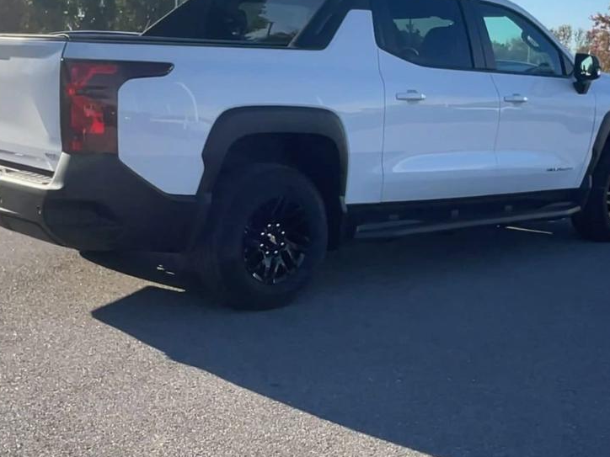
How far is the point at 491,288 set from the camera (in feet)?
21.6

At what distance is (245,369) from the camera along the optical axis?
4678mm

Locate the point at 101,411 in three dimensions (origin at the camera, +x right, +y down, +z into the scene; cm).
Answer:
(-88, 79, 408)

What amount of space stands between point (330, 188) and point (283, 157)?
0.36 m

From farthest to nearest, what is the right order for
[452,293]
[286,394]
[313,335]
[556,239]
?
[556,239]
[452,293]
[313,335]
[286,394]

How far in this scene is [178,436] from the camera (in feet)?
12.6

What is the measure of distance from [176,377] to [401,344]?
1308 mm

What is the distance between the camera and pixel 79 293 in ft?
19.5

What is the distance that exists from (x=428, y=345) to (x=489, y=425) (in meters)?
1.11

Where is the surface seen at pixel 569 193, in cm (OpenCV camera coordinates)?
(218, -29, 782)

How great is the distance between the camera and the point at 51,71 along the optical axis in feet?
15.5

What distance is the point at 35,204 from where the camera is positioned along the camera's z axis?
4.76 metres

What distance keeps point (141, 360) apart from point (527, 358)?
202 cm

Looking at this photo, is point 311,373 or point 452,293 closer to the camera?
point 311,373

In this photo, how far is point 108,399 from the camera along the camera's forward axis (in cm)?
422

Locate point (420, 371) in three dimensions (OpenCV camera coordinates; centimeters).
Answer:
(57, 72, 475)

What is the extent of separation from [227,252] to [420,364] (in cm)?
126

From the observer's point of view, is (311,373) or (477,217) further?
(477,217)

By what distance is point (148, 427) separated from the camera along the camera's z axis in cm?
392

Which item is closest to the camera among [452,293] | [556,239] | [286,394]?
[286,394]

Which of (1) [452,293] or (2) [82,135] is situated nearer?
(2) [82,135]

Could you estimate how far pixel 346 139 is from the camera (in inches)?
227

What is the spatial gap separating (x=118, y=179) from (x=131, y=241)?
38 cm
